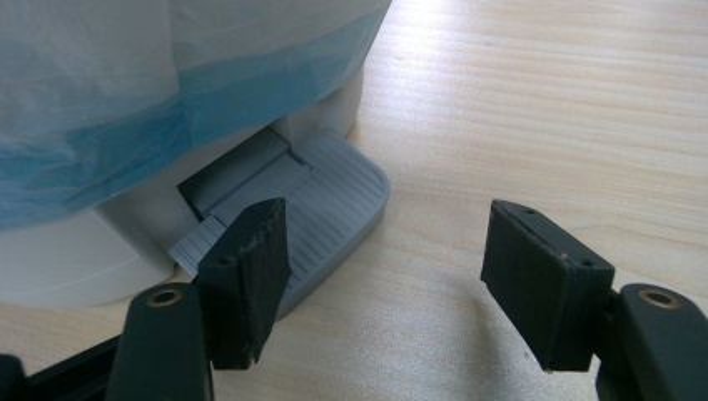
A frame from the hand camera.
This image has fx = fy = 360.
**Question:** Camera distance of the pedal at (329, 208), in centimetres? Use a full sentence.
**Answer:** Seen from the camera, the pedal at (329, 208) lies at a depth of 10.9cm.

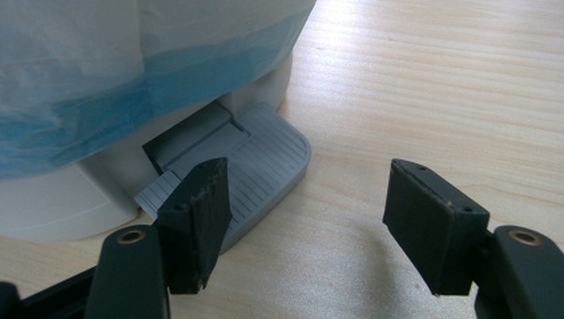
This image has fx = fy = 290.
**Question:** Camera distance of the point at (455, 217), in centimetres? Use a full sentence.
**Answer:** Seen from the camera, the point at (455, 217) lies at a depth of 6.5cm.

